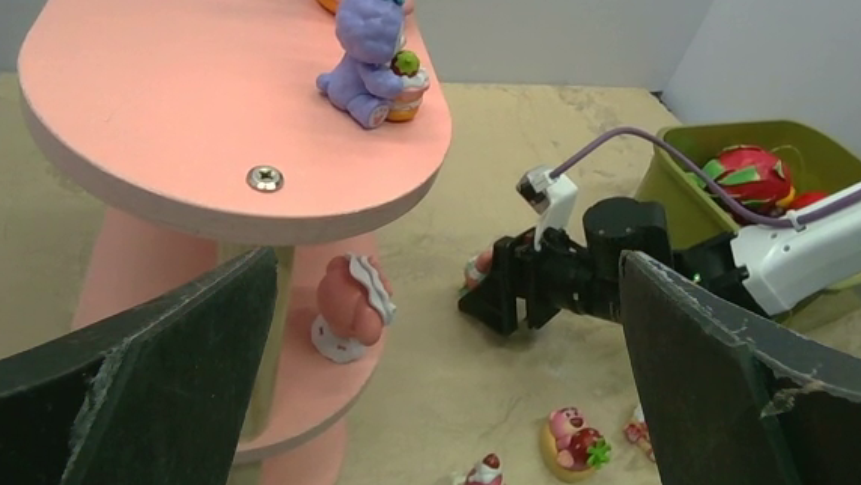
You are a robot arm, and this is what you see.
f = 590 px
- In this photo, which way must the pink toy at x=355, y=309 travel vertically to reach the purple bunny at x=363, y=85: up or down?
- up
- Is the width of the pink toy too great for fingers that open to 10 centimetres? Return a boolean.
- false
